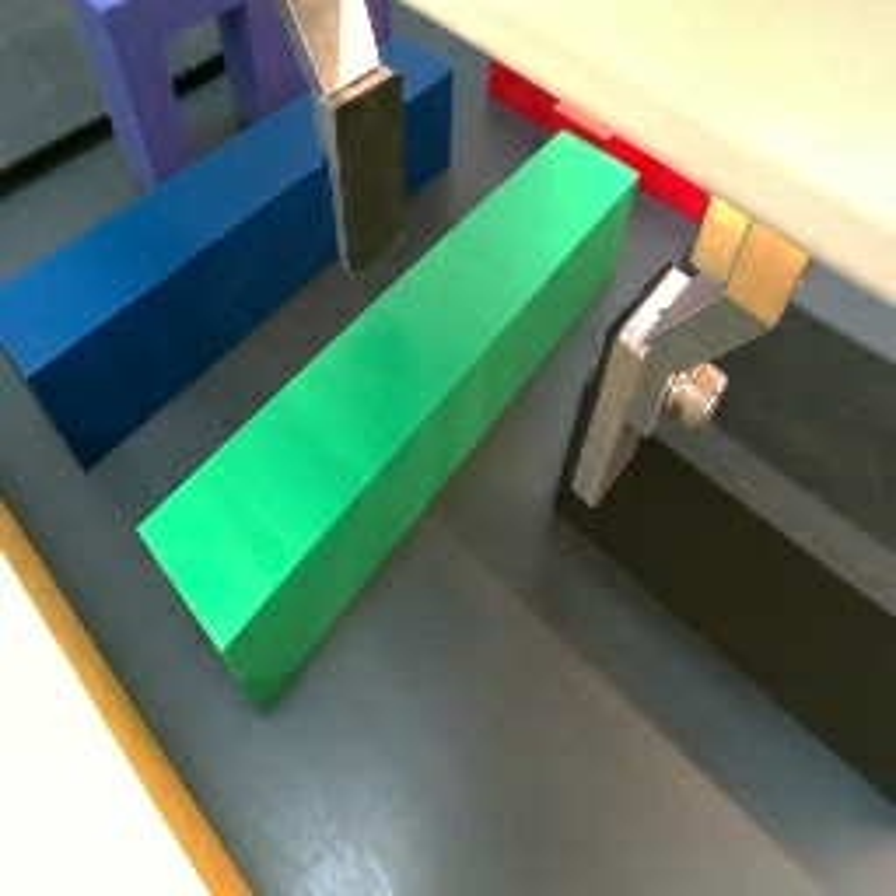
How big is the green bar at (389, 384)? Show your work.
Real size ~ 19.7 cm
Endpoints: (201, 620), (581, 144)
Size in pixels = sqrt((581 - 201)**2 + (620 - 144)**2) = 609 px
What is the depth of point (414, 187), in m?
0.269
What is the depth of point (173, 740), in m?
0.152
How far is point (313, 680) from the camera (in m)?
0.160
